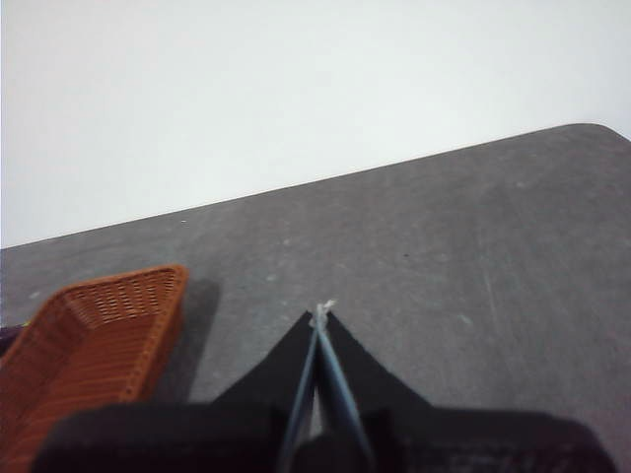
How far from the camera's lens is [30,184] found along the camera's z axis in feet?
2.67

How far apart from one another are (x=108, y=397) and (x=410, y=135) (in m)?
0.60

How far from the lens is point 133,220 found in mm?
856

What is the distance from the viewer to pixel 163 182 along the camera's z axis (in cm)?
81.9

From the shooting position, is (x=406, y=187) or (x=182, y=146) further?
(x=182, y=146)

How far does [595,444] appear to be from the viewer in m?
0.06

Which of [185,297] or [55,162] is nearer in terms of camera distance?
[185,297]

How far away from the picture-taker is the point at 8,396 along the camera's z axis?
1.527ft

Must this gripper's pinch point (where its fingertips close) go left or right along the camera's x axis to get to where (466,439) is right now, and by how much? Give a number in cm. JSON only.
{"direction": "right", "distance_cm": 1.8}

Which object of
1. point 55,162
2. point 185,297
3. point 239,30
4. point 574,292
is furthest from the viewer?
point 55,162

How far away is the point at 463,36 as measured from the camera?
2.280 feet

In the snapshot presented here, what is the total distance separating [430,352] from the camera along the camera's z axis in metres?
0.44

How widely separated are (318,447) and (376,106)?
2.341ft

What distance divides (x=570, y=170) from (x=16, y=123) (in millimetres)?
889

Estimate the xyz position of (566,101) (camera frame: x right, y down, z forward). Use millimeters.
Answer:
(408, -224, 751)

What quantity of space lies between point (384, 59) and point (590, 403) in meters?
0.56

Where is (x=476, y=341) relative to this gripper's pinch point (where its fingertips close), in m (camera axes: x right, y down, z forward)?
(0.150, 0.078, 0.302)

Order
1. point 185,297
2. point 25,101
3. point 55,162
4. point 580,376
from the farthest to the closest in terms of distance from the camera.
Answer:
1. point 55,162
2. point 25,101
3. point 185,297
4. point 580,376

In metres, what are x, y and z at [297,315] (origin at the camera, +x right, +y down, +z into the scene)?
(-0.031, 0.096, 0.526)

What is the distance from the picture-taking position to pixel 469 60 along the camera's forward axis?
713mm

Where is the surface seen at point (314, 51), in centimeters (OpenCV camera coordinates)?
(-1.5, -29.0, 70.3)

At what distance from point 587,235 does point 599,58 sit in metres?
0.36

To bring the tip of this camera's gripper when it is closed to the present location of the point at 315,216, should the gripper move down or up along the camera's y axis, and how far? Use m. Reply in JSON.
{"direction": "up", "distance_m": 0.056}

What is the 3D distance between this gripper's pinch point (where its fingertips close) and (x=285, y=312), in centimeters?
41.1

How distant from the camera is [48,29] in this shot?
2.228 feet

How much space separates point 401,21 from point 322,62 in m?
0.13

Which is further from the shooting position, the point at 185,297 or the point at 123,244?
the point at 123,244
